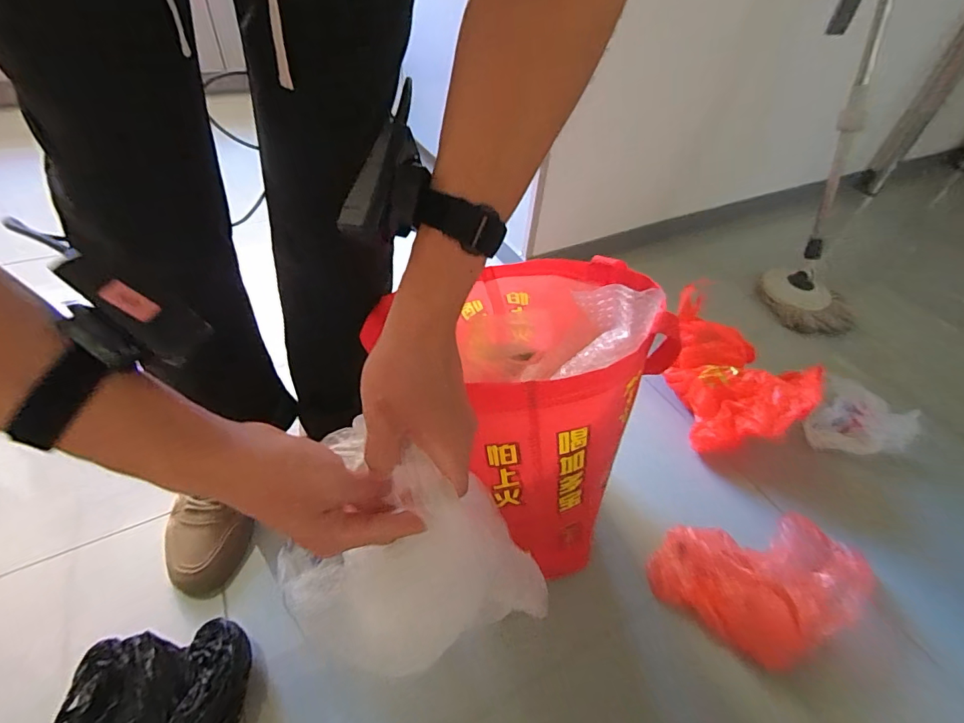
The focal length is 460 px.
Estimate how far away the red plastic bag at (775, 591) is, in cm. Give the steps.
Endpoints: (679, 526), (836, 633)
Real size ~ 26.4 cm
Apparent size = sqrt((836 - 679)**2 + (633 - 526)**2) = 190 px
Distance = focal length * real size / apparent size = 460 * 26.4 / 190 = 63.9 cm
